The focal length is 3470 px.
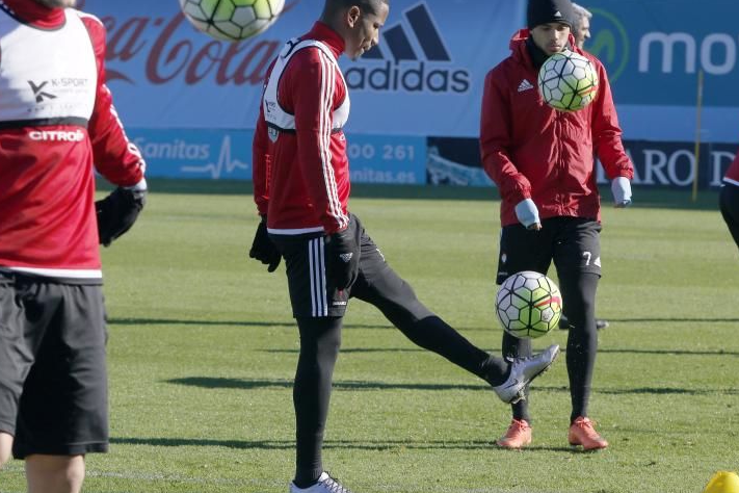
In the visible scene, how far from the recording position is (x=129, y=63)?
59779 mm

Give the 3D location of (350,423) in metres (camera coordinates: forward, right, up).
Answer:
(16.24, -0.09, -0.83)

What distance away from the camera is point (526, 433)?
15225mm

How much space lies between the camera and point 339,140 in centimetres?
1271

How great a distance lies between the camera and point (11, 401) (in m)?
8.60

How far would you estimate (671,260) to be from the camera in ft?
114

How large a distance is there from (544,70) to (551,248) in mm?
981

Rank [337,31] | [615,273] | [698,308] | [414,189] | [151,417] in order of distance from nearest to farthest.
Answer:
[337,31] → [151,417] → [698,308] → [615,273] → [414,189]

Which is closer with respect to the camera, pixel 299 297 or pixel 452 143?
pixel 299 297

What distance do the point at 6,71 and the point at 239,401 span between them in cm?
898

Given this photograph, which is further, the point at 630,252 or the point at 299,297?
the point at 630,252

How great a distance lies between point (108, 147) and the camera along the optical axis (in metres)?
9.50

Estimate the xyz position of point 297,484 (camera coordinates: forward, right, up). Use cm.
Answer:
(1266, -26, -87)

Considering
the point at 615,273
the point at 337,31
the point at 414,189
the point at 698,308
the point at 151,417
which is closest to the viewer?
the point at 337,31

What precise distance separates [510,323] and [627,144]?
4111 cm

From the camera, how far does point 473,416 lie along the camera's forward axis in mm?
16907

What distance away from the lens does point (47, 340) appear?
8.91m

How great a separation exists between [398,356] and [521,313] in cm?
613

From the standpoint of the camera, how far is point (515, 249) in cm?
1563

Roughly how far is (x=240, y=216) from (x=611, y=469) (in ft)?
96.0

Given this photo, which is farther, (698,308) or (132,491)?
(698,308)

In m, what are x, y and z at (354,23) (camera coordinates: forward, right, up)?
(12.65, -0.05, 0.81)

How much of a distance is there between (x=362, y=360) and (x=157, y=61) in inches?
1533
